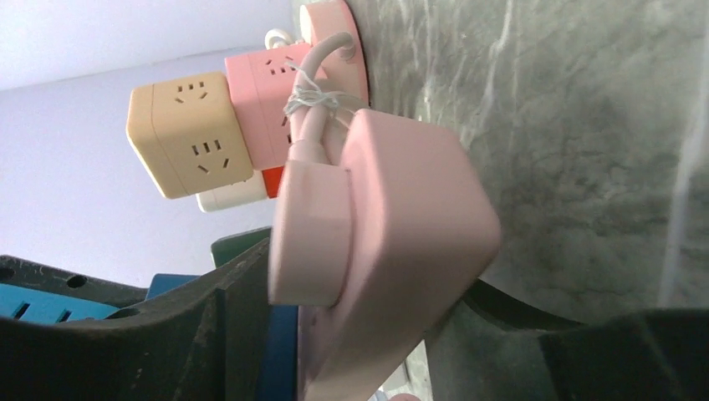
### Give me the depth of the plug at (183, 129). Round it.
20 cm or so.

### The plug at (183, 129) width? Round it.
roughly 6 cm

